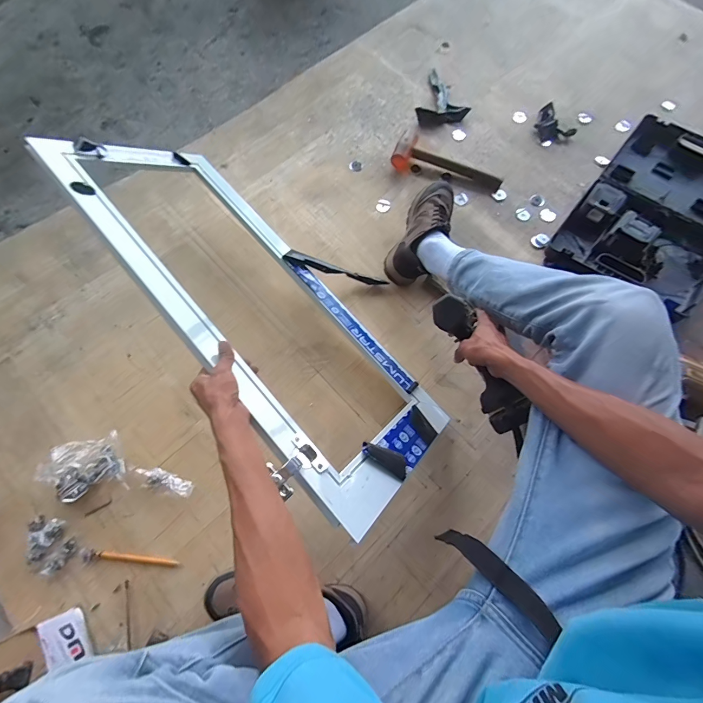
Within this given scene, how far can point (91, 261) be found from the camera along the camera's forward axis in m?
0.820

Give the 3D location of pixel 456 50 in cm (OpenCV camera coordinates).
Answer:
(31.4, -90.2, 107.8)

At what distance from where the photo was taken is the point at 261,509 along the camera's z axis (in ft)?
1.221

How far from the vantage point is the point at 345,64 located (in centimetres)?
101.2

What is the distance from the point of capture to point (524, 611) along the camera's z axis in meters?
0.320

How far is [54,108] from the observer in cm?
101.0

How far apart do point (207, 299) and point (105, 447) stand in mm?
348

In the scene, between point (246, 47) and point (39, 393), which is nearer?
point (39, 393)

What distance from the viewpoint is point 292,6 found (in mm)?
1212

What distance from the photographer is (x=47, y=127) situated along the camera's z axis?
0.975 meters

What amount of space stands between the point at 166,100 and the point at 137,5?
0.491 meters

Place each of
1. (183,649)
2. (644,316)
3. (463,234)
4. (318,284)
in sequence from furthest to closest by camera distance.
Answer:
(463,234), (318,284), (644,316), (183,649)

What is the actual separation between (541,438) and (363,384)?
361 millimetres

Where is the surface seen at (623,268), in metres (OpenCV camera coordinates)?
(0.585, -0.179, 0.774)

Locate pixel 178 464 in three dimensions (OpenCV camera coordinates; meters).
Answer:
(-0.323, 0.211, 0.673)

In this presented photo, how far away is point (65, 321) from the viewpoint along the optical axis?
77.0 centimetres

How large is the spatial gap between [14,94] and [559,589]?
1.639 meters

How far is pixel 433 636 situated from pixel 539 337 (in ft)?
1.311

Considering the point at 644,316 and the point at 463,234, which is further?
the point at 463,234

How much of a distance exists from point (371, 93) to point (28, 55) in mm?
1029

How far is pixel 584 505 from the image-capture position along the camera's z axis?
0.383 meters

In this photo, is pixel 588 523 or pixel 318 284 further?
pixel 318 284

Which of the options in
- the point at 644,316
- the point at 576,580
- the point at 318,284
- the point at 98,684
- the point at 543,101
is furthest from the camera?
the point at 543,101
